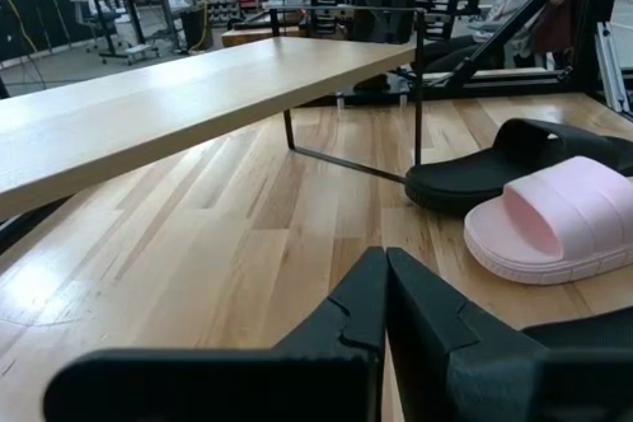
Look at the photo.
### If this shot were displayed mirrored, like a selfie preview, is the black slide at [448, 186] on the left or right of the pale pink slide at [577, 220]? Answer in JSON.
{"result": "right"}

### If the image were cropped to keep only x >= width / 2, would the part of the slanted board at [36, 146] be cut out? Answer in JSON.
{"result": "yes"}

### A curtain drawn sideways across the camera's view hides the pale pink slide at [577, 220] sooner than the black slide at [448, 186]. Was it drawn from the left or right? Answer in JSON.
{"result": "right"}

### Splitting the photo down the middle, which half would be wrong to throw away if the part of the slanted board at [36, 146] is needed, right or left? Answer in JSON.
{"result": "left"}

